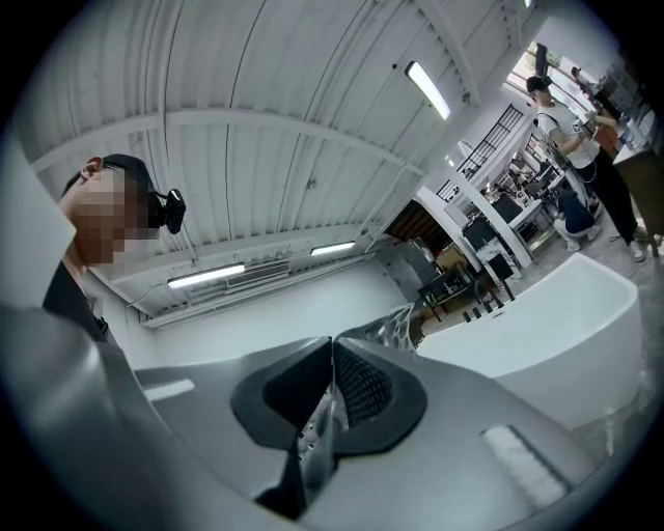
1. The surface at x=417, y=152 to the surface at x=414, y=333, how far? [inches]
Approximately 123.7 in
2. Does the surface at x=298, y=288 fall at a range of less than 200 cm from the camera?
No
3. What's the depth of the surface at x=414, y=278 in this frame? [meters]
Approximately 5.009 m
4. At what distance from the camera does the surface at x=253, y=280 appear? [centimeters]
Approximately 280.8 cm
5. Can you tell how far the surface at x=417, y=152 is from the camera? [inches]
Approximately 95.7 in
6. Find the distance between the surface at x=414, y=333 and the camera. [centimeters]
Approximately 185.0 cm
